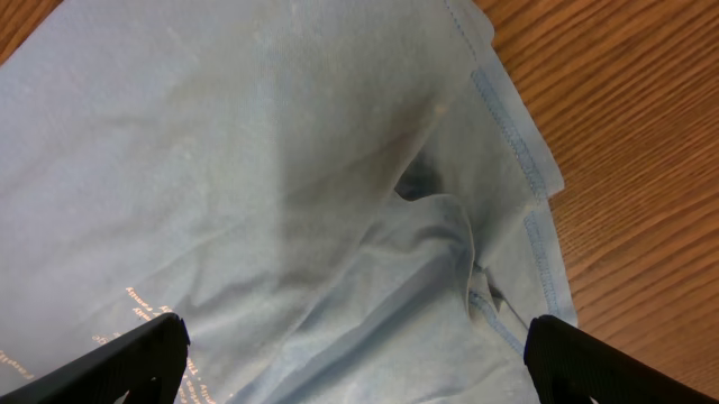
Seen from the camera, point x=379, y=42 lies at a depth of 17.6 cm.
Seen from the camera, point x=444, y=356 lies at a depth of 24.4 cm.
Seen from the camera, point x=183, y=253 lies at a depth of 22.5 cm.
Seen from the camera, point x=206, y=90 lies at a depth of 18.9 cm.
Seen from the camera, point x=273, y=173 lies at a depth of 20.3 cm.
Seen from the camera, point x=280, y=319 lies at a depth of 23.9 cm.
